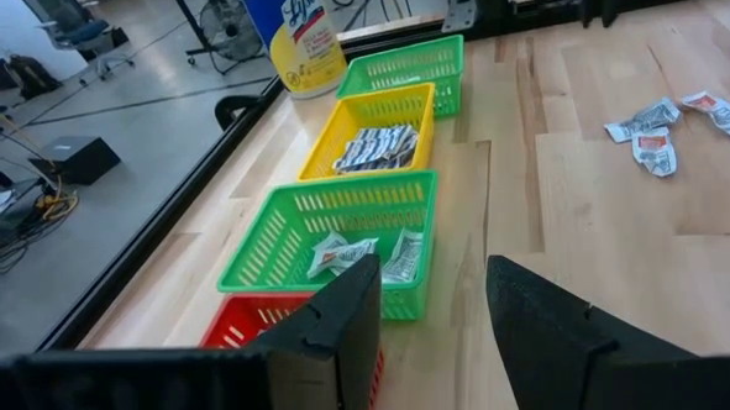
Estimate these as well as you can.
Relative to the gripper's current aim, how far over and up or down is the yellow bin near (399,105)? Answer: 1.1 centimetres left and 0.3 centimetres up.
How far left or right should I steer the arm to line up with the thin white packet near (651,148)? Answer: 21.0 centimetres right.
Is the green bin near (366,205) within 5 centimetres of the gripper's line of approach? Answer: No.
how far forward along the gripper's axis is the green bin near (366,205) relative to the finger tips Answer: 23.1 centimetres.
